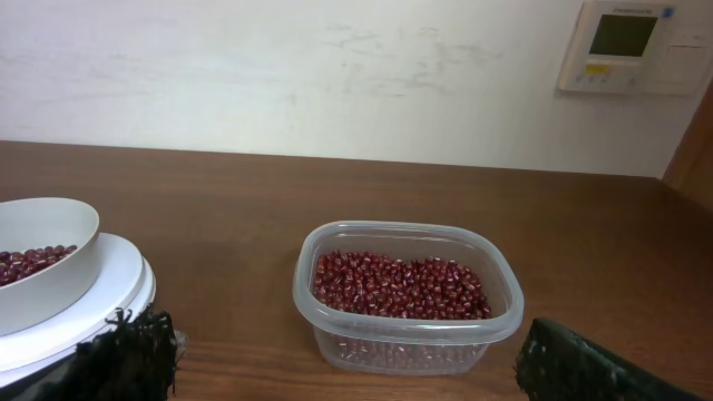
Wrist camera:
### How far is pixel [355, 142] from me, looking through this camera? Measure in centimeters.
About 61.4 centimeters.

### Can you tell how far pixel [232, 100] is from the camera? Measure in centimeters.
About 57.9 centimeters.

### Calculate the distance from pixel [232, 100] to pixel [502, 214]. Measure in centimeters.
About 44.6 centimeters.

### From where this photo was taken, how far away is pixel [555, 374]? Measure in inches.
About 3.2 inches.

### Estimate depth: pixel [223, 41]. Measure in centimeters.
About 53.5 centimeters.

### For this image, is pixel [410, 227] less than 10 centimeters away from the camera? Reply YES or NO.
NO.

